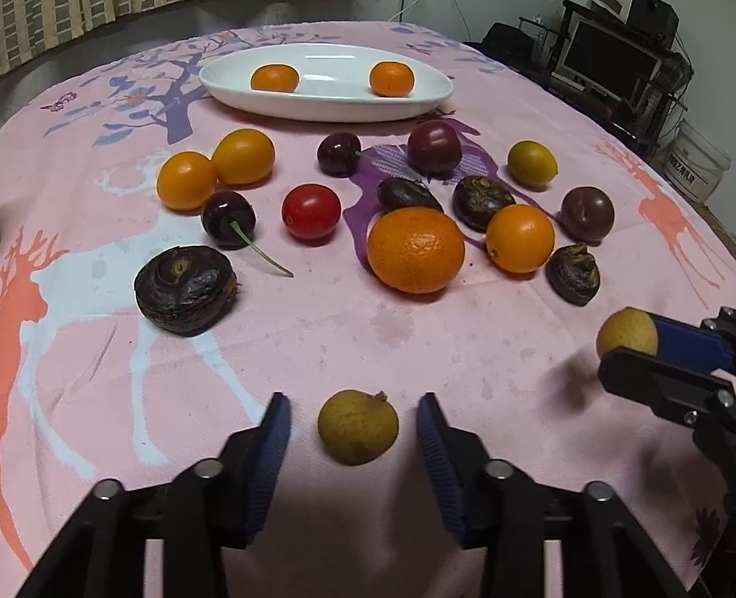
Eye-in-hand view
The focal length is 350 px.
Which has more distance from the camera: the surface at x=347, y=40 or the surface at x=410, y=503?
the surface at x=347, y=40
What is the depth value of the surface at x=608, y=299? Roughly is fine.
That's 7 inches.
Work out how far the surface at x=601, y=453 is from the surface at x=299, y=564. Roughly is fine.
Around 5 inches.
Distance of the surface at x=601, y=453 from the lens? Roughly is fine.
5 inches from the camera.
